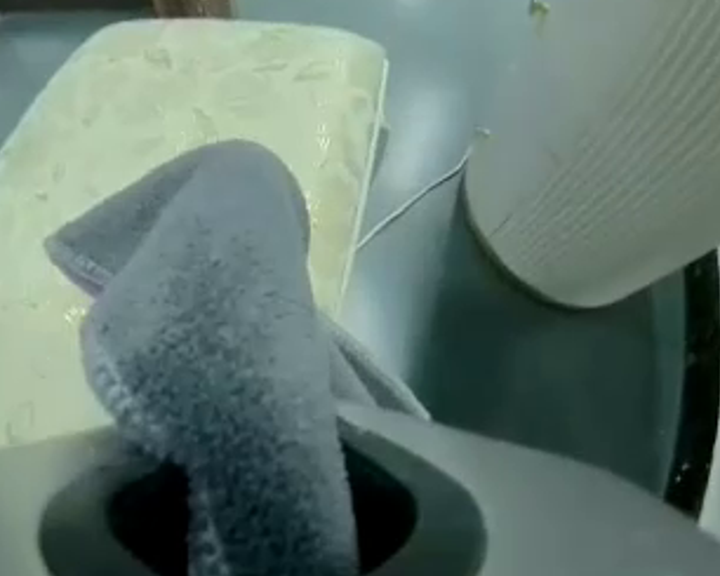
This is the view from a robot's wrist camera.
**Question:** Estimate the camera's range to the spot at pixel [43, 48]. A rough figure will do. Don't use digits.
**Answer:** Seventy-two centimetres

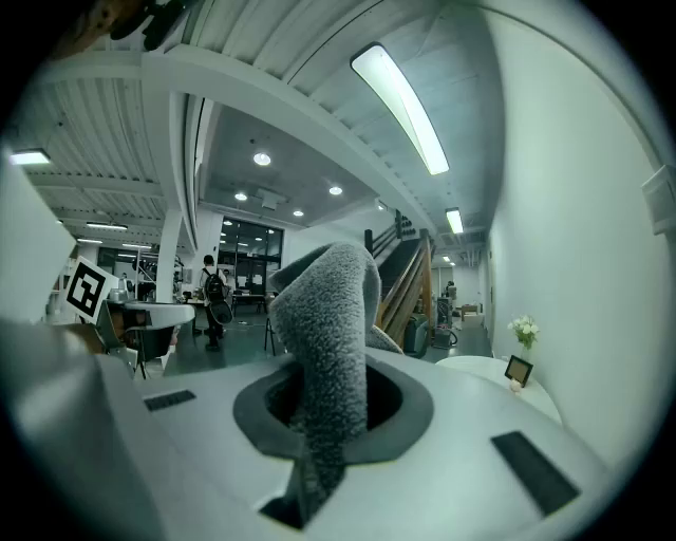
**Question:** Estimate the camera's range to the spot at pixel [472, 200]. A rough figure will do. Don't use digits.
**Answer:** Two hundred three centimetres

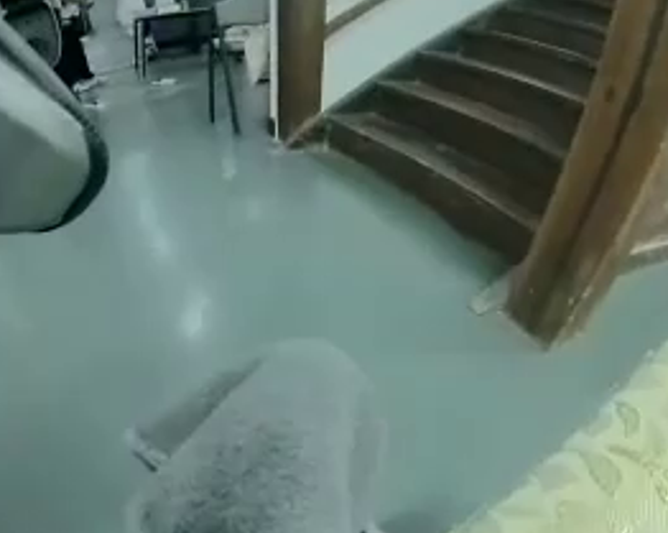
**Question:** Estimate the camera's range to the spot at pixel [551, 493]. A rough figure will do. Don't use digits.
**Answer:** Twelve centimetres

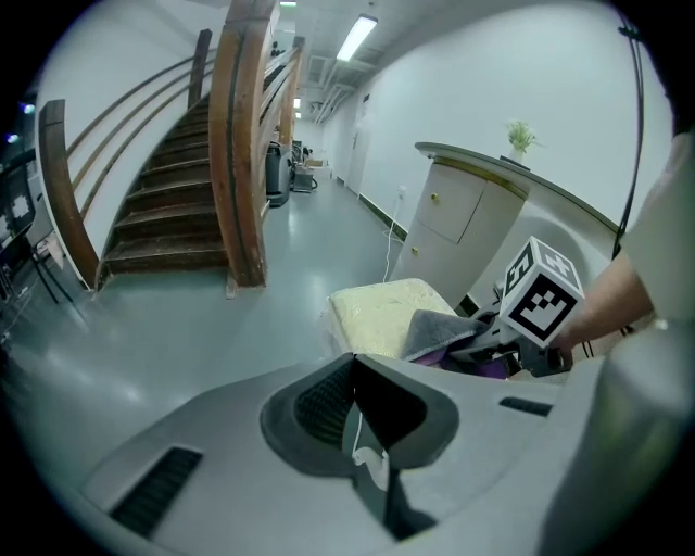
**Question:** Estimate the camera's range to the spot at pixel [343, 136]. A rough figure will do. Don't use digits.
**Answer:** Three hundred twenty-four centimetres

